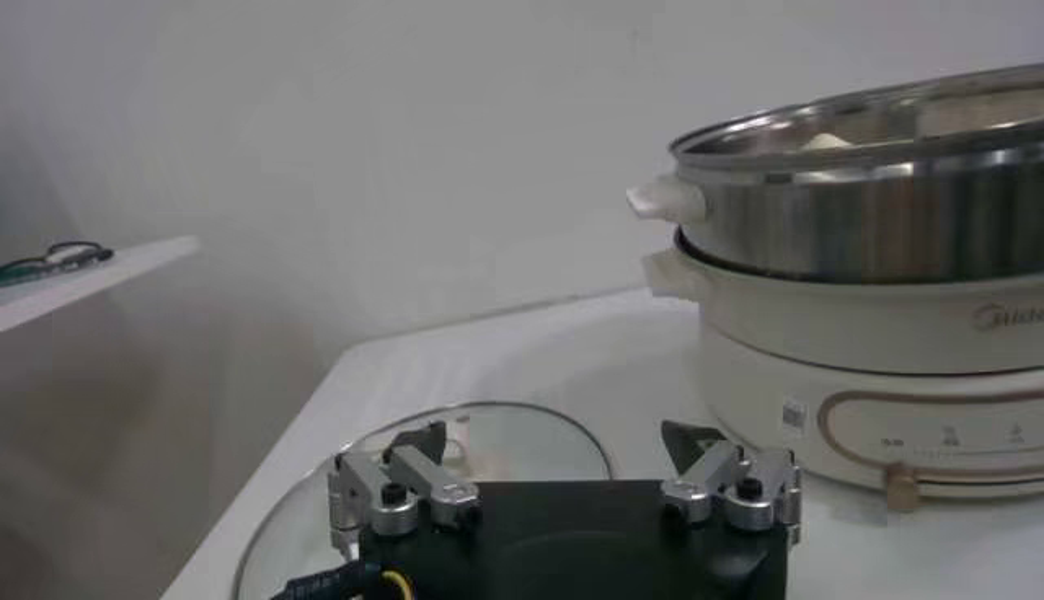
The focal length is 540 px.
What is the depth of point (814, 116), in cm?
47.8
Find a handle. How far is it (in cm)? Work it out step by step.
Position in the image: (669, 199)
Endpoints: (628, 198), (705, 198)
Span in the image = 705 − 628 = 77 px
True span ≈ 5.3 cm
Distance from the camera = focal length × true span ÷ span in the image = 540 × 5.3 ÷ 77 = 37.2 cm
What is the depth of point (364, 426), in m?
0.555
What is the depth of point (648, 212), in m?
0.362
